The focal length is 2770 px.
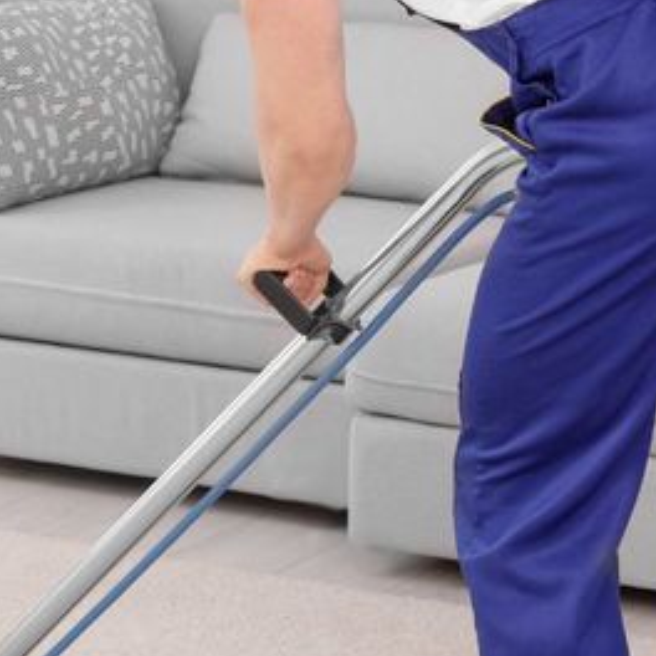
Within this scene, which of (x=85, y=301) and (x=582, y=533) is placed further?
(x=85, y=301)

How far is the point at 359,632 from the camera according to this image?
352cm

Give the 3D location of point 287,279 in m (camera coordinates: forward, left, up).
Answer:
(2.56, 0.04, 0.04)

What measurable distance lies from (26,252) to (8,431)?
0.28 m

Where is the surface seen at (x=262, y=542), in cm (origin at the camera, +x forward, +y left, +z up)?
(395, 9, -30)

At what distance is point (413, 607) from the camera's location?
3.63 meters

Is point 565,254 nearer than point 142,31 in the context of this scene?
Yes

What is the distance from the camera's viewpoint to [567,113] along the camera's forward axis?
2.35 metres

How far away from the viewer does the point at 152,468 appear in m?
4.11

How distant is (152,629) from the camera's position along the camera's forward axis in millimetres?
3517

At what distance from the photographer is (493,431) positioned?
2464 millimetres

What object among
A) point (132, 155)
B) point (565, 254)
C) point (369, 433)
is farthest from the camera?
point (132, 155)

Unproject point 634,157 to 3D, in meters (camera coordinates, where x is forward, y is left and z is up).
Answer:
(2.33, -0.26, 0.14)

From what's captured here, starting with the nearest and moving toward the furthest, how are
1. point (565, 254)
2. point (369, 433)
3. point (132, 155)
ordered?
point (565, 254) → point (369, 433) → point (132, 155)

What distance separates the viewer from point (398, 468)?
373 cm

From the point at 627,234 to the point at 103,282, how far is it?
1.85 metres

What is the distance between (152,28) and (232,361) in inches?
31.3

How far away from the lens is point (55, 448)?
4193mm

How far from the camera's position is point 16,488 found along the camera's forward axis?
4224mm

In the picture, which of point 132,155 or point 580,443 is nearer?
point 580,443

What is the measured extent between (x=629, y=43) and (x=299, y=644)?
1342 mm

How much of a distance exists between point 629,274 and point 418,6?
1.03 feet

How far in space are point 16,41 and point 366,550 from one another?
1.02 m
